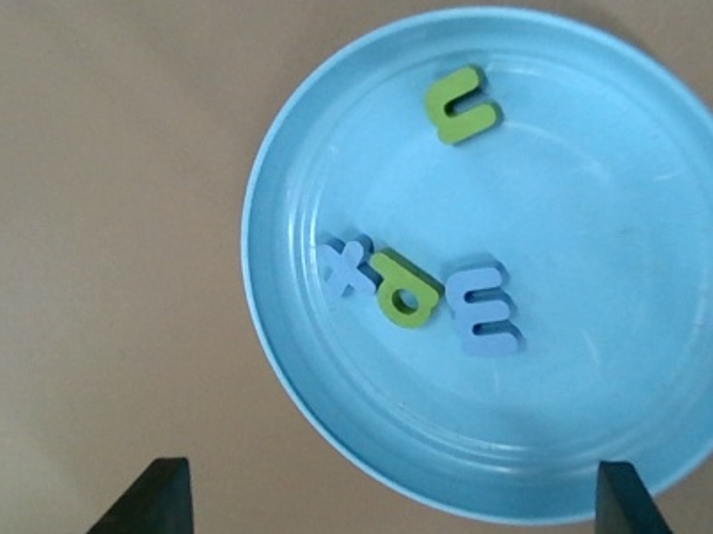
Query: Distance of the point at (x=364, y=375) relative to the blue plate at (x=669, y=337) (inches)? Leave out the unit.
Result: 5.0
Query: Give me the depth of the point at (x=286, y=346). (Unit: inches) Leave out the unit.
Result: 11.9
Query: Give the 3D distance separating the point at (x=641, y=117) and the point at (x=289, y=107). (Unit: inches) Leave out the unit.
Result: 4.9
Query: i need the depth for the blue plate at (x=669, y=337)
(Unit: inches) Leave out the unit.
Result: 9.5
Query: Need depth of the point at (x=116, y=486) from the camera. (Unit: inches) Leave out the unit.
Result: 16.0
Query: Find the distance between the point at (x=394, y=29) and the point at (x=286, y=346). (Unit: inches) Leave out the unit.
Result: 5.5
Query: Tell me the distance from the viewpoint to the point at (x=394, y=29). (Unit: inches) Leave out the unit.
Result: 9.2
